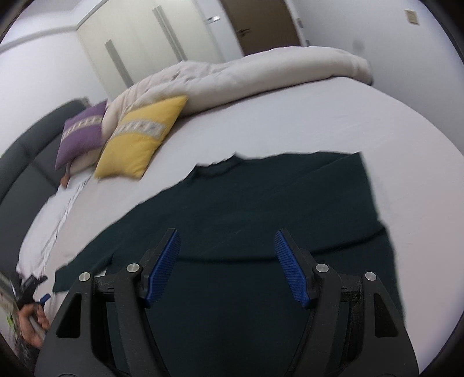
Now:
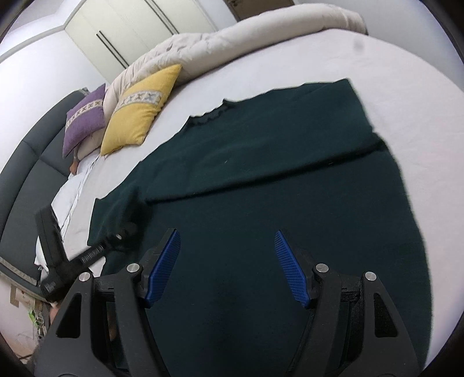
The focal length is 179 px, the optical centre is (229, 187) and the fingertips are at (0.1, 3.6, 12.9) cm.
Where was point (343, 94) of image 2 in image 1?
[354, 171]
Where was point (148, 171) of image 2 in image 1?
[150, 218]
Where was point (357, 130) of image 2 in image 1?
[363, 216]
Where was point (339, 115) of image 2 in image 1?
[348, 197]
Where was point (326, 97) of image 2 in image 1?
[338, 173]
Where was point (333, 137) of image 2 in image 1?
[341, 222]
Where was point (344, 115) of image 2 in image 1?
[353, 197]
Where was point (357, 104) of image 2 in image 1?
[366, 185]
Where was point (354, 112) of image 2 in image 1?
[362, 195]
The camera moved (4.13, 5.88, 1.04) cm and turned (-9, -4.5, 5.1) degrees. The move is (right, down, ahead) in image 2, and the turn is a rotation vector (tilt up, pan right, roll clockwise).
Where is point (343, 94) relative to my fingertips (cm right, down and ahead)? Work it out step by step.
Match in image 1: (354, 171)
Lens distortion: too large to triangulate
Depth ≈ 20.4 cm
Right of the camera ≈ 17.5 cm
Down from the camera ≈ -14.3 cm
Offset = (right, down, depth) - fingertips = (17.5, -14.3, 20.4) - (0.1, 3.6, 12.9) = (17.4, -17.9, 7.5) cm
Between the fingers? no
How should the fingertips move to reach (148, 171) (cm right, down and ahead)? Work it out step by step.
Match in image 1: (150, 218)
Lens distortion: too large to triangulate
Depth ≈ 32.7 cm
Right of the camera ≈ -16.0 cm
Down from the camera ≈ -3.2 cm
Offset = (right, down, depth) - fingertips = (-16.0, -3.2, 32.7) - (0.1, 3.6, 12.9) = (-16.1, -6.8, 19.8) cm
Between the fingers? no
